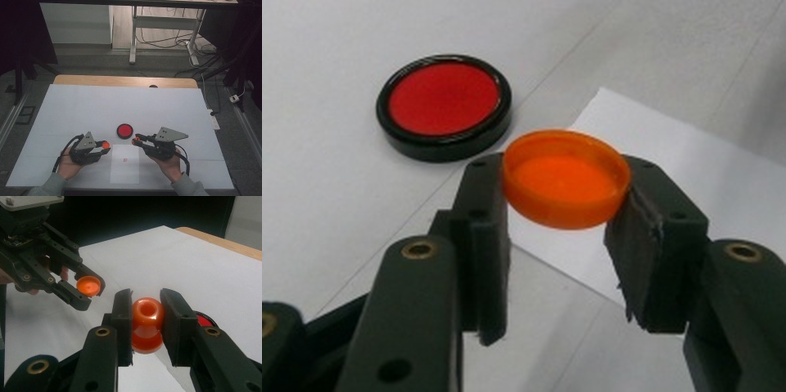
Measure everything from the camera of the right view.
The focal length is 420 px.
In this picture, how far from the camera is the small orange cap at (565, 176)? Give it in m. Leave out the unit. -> 0.084
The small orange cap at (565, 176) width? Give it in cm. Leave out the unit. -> 2.5
